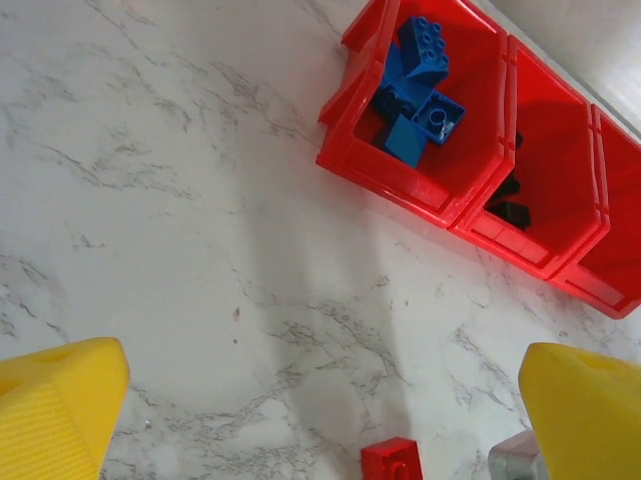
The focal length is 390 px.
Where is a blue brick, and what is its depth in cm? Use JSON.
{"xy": [426, 62], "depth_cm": 31.0}
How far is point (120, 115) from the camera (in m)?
0.24
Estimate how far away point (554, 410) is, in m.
0.08
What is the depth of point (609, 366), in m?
0.08
